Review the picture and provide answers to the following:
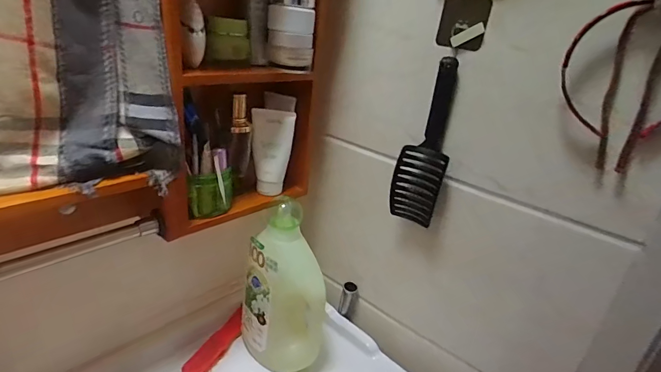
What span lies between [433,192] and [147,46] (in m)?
0.417

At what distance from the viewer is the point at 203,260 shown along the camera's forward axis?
2.514 ft

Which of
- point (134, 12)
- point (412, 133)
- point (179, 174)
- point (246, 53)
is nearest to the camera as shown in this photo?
point (134, 12)

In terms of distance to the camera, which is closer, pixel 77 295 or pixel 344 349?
pixel 77 295

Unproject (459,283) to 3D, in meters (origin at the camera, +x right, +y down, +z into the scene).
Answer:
(0.211, 0.160, 0.626)

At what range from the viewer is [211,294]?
768mm

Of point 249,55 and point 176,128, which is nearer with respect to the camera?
point 176,128

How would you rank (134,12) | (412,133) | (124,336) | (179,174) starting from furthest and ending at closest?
(124,336), (412,133), (179,174), (134,12)

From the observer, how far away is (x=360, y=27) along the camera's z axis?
0.645 metres

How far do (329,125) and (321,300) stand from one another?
1.039ft

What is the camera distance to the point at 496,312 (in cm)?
59.9

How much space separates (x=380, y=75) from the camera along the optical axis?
63.2cm

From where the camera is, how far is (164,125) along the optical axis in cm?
43.8

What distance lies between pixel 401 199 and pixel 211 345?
1.398ft

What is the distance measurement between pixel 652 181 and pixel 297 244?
1.525 feet

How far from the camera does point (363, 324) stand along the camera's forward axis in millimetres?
779

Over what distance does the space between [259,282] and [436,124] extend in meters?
0.380

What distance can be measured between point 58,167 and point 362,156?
1.431ft

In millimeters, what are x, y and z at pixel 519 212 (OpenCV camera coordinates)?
(262, 36, 532)

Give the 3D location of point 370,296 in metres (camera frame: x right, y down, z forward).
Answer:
(0.078, 0.217, 0.751)

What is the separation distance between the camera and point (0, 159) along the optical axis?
38.3 cm

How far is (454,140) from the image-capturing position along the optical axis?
1.883ft

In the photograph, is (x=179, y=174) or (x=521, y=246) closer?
(x=179, y=174)
